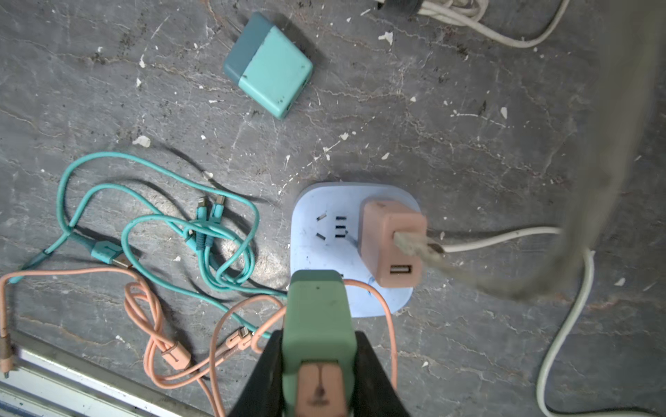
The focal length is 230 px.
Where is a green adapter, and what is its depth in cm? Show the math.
Position in the image: (267, 65)
Edge pixels: (246, 93), (289, 40)
Size in pixels = √((289 − 246)² + (93 − 40)²) = 68 px
Actual size ≈ 4.1 cm
Depth = focal length × actual size / size in pixels = 230 × 4.1 / 68 = 13.9 cm
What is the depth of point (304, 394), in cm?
6.2
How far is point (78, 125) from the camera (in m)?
0.17
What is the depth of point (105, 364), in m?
0.21
